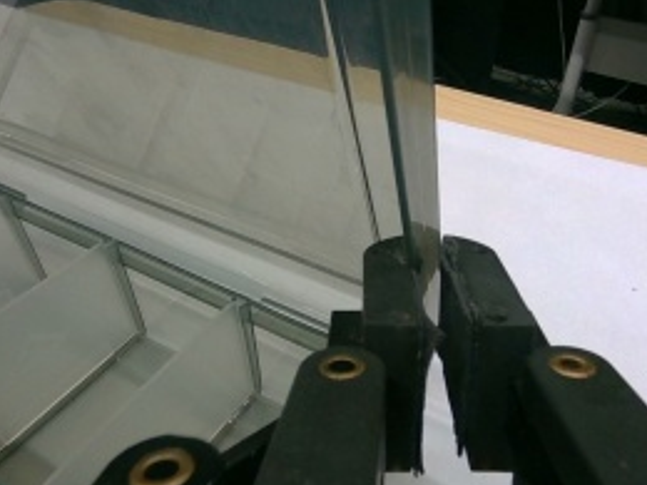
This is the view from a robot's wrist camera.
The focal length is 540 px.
(1) Of the spot at x=267, y=337 and the spot at x=299, y=138, which has the smaller depth?
Solution: the spot at x=299, y=138
(2) Of the spot at x=220, y=53 and the spot at x=43, y=299, which has the smaller depth?
Solution: the spot at x=220, y=53
(3) Of the spot at x=260, y=324 and the spot at x=384, y=237, which has the smaller depth?
Solution: the spot at x=384, y=237
(4) Guess how far the spot at x=309, y=83 is from the lens. Round it.
Solution: 0.09 m
